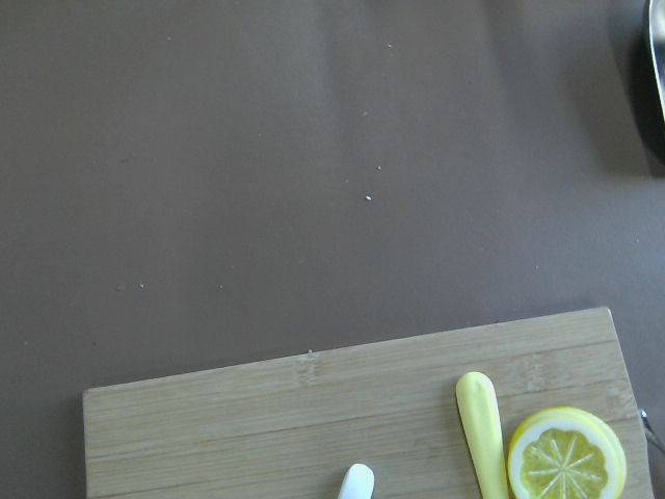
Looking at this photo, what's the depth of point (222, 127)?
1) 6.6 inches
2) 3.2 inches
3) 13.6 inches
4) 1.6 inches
3
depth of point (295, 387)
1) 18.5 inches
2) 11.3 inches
2
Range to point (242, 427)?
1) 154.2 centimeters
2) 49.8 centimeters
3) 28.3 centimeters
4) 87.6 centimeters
3
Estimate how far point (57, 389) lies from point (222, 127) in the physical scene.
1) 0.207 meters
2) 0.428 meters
1
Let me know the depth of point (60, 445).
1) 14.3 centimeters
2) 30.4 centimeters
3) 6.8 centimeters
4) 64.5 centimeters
2
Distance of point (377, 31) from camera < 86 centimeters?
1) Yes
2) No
1
